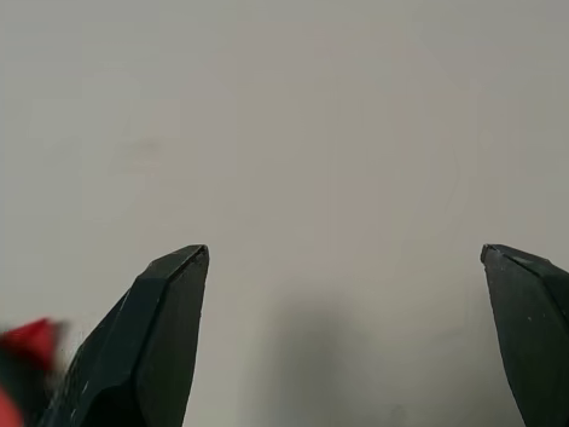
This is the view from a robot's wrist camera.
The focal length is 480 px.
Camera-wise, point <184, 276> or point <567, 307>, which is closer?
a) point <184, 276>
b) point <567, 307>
b)

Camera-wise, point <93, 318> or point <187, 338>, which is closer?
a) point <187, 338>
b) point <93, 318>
a)

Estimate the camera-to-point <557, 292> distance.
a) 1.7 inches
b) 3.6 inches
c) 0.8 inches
b)

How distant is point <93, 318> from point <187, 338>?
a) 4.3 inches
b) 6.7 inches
a)

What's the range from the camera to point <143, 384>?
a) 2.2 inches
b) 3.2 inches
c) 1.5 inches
b)

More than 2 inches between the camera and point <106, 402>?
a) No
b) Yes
b)

